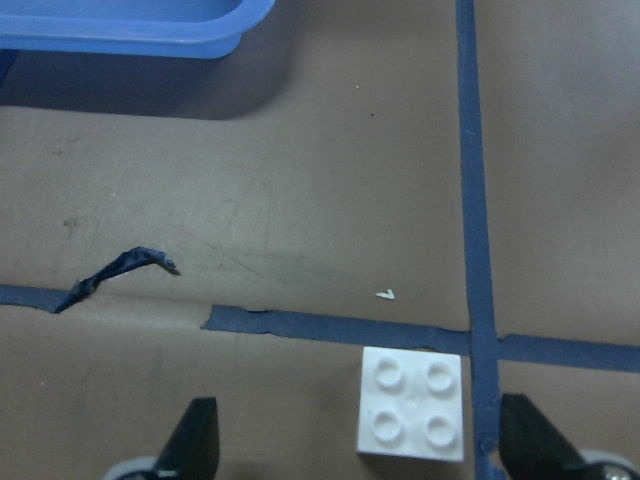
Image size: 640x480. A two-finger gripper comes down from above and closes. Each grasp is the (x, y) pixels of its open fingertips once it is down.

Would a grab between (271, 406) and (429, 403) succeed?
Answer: No

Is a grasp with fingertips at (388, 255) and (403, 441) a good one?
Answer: No

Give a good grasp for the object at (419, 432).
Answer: [[324, 404], [484, 411]]

